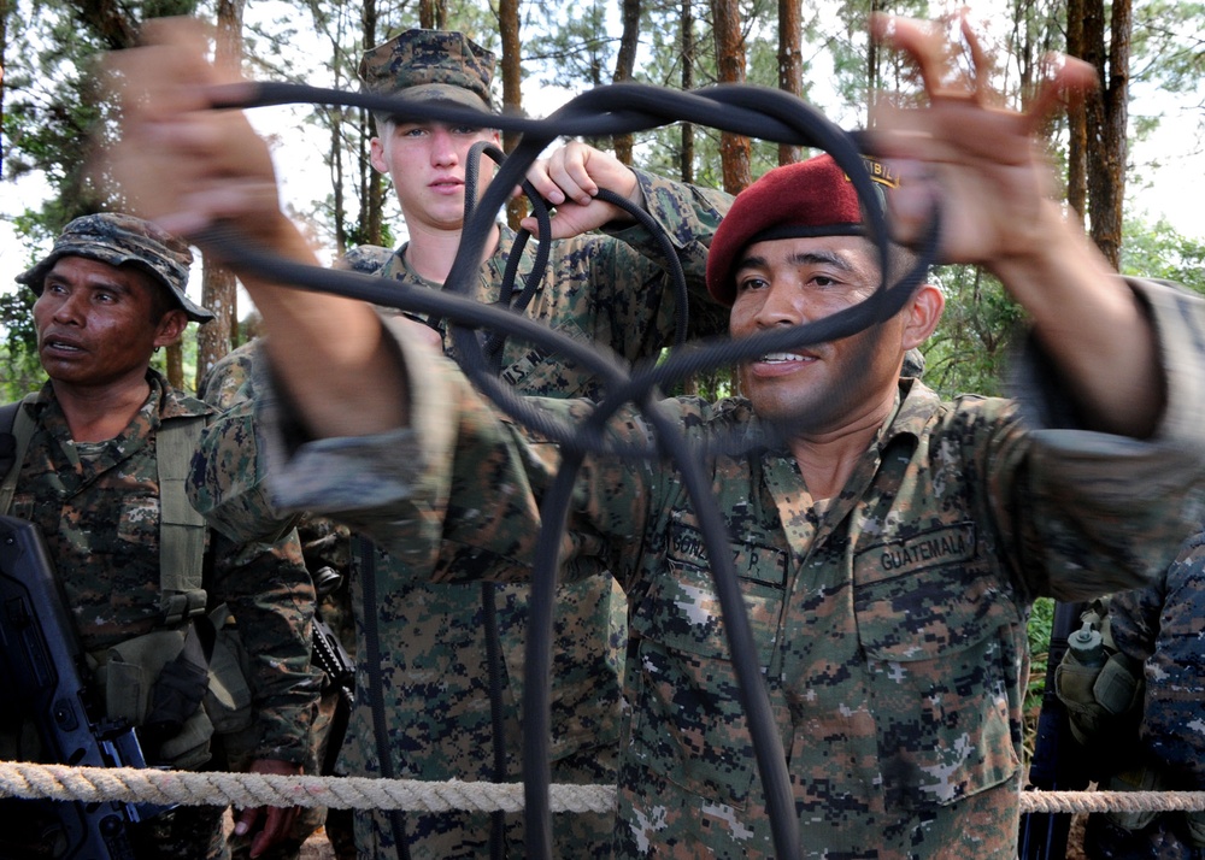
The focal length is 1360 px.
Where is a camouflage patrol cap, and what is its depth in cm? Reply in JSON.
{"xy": [123, 251], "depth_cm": 218.8}
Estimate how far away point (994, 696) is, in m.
1.405
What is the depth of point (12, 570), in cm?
202.0
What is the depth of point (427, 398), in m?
1.223
